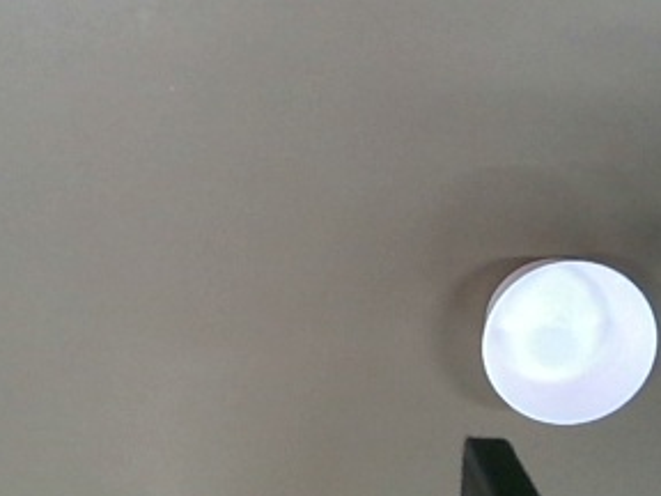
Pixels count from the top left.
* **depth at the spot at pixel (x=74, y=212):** 63.9 centimetres
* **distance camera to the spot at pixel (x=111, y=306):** 66.0 centimetres
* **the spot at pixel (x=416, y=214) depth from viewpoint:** 65.0 centimetres
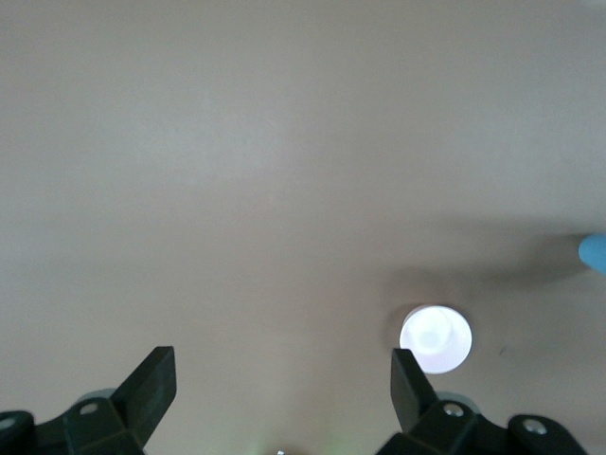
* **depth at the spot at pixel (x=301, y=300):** 67.2 centimetres
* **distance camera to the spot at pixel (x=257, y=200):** 65.0 centimetres
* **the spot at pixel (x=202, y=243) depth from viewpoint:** 67.1 centimetres
